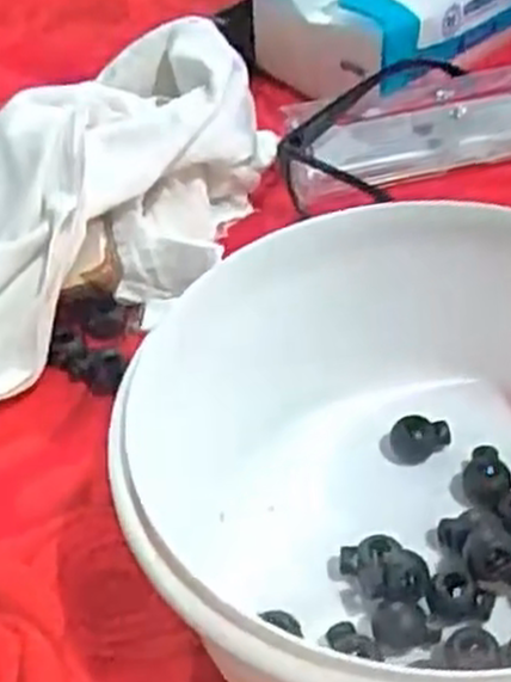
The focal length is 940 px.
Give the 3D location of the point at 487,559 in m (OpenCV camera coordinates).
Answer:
(0.068, 0.064, 0.266)

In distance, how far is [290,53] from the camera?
51.0cm

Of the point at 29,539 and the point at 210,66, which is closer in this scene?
the point at 29,539

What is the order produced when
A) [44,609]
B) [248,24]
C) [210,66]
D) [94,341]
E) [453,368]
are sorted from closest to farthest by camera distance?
[44,609]
[453,368]
[94,341]
[210,66]
[248,24]

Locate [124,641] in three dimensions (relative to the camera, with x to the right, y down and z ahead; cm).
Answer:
(-3.9, 9.0, 28.0)

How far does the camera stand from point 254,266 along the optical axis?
0.293 meters

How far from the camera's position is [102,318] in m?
0.376

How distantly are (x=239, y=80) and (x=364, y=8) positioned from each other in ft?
0.241

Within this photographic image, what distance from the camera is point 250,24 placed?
1.700 ft

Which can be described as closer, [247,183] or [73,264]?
[73,264]

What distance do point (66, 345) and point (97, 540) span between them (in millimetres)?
88

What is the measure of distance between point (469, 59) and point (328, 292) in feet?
0.812

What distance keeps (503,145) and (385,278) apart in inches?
6.48

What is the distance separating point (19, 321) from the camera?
0.352 metres

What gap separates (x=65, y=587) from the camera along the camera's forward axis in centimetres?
29.6

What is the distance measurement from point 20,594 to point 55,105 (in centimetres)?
19.7

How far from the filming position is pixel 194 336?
0.283m

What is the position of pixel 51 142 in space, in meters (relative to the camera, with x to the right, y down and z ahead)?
(-0.078, -0.076, 0.373)

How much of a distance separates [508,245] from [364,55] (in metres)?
0.203

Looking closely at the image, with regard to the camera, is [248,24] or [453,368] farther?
[248,24]

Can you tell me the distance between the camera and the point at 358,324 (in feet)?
1.049

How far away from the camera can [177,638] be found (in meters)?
0.278

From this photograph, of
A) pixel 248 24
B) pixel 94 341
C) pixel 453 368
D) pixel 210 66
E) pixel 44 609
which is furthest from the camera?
pixel 248 24
